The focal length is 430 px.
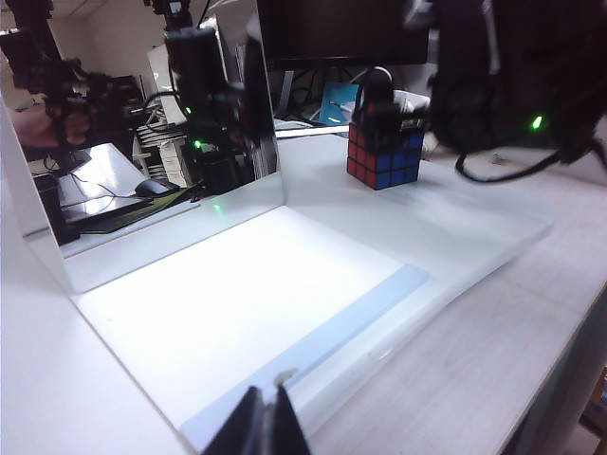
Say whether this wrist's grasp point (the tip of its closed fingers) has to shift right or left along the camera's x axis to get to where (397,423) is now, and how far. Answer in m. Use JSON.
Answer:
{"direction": "right", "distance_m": 0.051}

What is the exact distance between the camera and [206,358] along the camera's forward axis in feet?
0.797

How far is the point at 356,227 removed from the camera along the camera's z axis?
0.378 m

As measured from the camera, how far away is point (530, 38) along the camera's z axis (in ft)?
0.835

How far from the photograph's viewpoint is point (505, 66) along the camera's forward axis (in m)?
0.276

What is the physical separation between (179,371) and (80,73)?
0.187 m

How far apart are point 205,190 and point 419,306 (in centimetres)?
18.5

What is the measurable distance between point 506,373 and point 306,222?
202 mm

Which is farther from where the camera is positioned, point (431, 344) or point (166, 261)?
point (166, 261)

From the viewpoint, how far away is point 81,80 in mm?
264

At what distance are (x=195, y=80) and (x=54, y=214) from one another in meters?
0.132

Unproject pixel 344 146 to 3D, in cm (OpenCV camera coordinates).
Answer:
(4.4, -10.9, 56.8)

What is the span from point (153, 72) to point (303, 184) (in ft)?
0.666

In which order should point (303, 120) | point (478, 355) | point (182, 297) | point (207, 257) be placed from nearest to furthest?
point (478, 355) < point (182, 297) < point (207, 257) < point (303, 120)

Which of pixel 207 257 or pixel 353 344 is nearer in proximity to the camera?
pixel 353 344

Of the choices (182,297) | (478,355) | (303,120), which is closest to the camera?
(478,355)

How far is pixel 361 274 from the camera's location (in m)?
0.315

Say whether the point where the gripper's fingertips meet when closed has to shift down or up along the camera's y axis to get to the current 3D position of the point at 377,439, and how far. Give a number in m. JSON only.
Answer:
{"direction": "down", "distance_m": 0.061}

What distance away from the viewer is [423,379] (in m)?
0.234

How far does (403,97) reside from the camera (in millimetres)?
668

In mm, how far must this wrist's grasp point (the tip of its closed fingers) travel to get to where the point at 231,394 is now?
139

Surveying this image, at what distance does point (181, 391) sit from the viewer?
0.224 m

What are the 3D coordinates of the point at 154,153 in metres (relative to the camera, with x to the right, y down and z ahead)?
(-0.111, -0.053, 0.305)

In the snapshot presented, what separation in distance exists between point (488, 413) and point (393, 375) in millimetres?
50

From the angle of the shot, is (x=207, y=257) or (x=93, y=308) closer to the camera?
(x=93, y=308)

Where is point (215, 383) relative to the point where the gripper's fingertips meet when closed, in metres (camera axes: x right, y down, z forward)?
(-0.041, 0.044, 0.133)

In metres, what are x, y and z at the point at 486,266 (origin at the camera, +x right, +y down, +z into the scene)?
(0.129, 0.028, 0.320)
